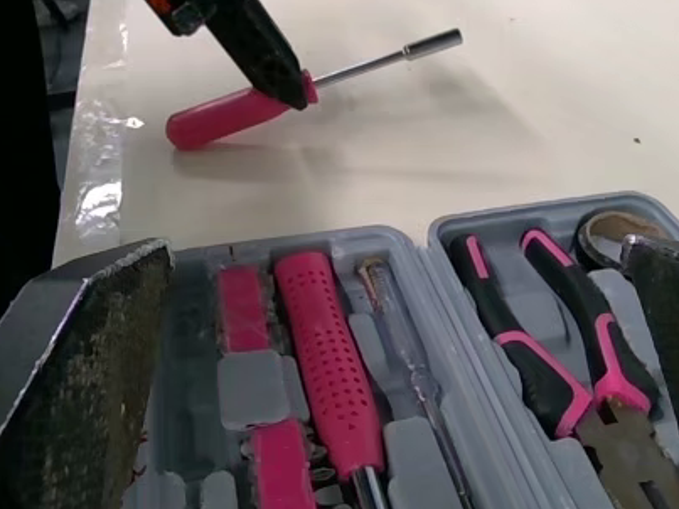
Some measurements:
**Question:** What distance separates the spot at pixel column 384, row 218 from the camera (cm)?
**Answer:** Roughly 32.2 cm from the viewpoint.

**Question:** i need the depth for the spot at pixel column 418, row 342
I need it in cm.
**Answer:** Maybe 25.0 cm.

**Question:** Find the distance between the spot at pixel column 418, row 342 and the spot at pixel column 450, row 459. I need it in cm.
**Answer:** roughly 4.7 cm

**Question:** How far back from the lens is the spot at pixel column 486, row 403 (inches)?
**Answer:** Maybe 9.0 in.

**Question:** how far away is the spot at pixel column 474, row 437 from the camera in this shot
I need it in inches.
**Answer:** 8.6 in.

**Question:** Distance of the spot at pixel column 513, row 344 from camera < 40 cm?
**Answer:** Yep.

